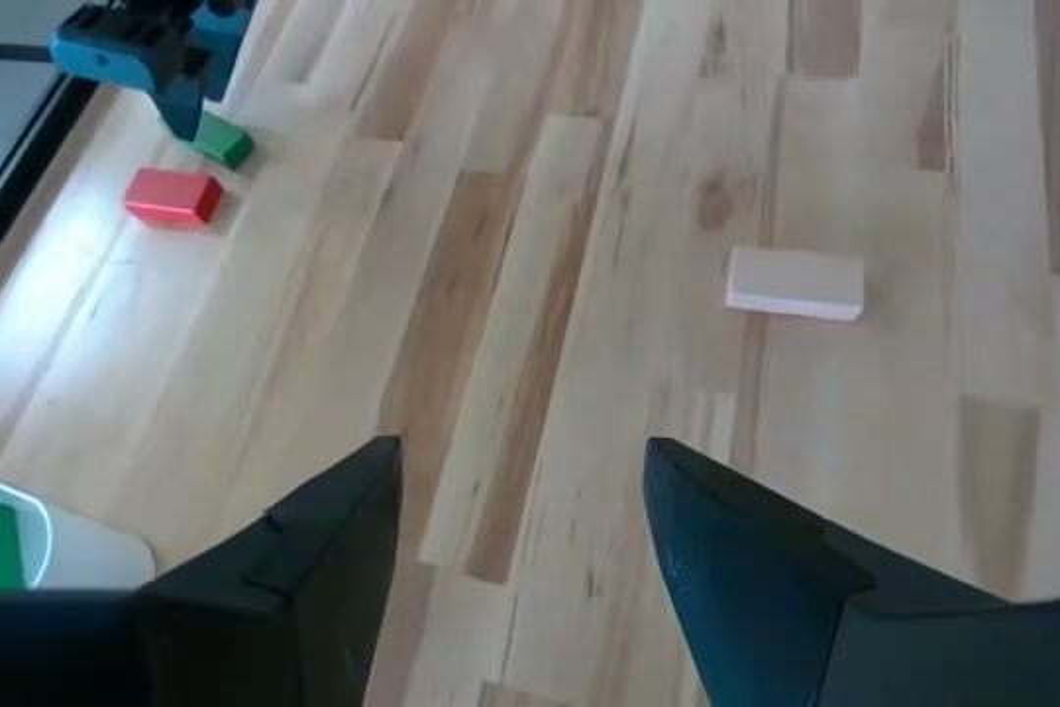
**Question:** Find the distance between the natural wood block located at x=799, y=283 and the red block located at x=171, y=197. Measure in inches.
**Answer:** 15.0 inches

